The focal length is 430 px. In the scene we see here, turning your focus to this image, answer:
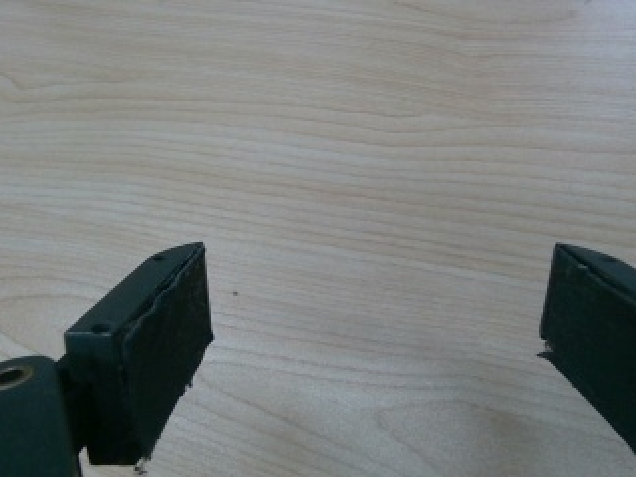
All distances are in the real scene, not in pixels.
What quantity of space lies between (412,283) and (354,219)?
0.111 ft

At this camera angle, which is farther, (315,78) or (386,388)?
(315,78)

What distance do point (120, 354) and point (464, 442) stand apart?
9.4 centimetres

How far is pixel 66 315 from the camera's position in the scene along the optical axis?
0.512ft

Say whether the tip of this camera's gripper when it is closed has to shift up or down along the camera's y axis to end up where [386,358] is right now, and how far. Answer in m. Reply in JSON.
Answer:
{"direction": "down", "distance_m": 0.030}

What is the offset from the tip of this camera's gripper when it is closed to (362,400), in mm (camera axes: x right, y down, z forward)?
(-1, 41, 14)

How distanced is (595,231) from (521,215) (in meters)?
0.025

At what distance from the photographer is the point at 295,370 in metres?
0.133

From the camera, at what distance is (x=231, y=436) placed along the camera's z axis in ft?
0.410

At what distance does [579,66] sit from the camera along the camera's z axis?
0.642 feet

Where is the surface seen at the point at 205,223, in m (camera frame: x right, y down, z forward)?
(-0.044, -0.006, 0.171)

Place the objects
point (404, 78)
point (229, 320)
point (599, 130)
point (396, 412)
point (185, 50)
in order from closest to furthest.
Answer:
point (396, 412), point (229, 320), point (599, 130), point (404, 78), point (185, 50)

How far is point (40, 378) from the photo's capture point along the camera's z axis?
0.205ft

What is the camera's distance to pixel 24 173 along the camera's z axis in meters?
0.202

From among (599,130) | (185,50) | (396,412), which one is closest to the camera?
(396,412)

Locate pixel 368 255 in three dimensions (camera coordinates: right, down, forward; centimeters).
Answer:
(1.8, 0.6, 15.3)

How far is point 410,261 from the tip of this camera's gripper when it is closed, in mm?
42

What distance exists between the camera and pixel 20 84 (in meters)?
0.247

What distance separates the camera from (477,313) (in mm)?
136

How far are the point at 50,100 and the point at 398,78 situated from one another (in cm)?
18.2

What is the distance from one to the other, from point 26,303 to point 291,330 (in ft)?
0.328

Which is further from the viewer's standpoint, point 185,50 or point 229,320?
point 185,50

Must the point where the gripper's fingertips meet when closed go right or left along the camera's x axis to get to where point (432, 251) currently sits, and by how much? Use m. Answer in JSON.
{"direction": "right", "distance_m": 0.027}

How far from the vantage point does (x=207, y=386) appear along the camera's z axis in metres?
0.134

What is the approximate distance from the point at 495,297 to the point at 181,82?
186 mm

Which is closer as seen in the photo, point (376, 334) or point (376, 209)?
point (376, 334)

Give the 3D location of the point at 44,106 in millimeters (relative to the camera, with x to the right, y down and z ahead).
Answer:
(-143, -69, 231)
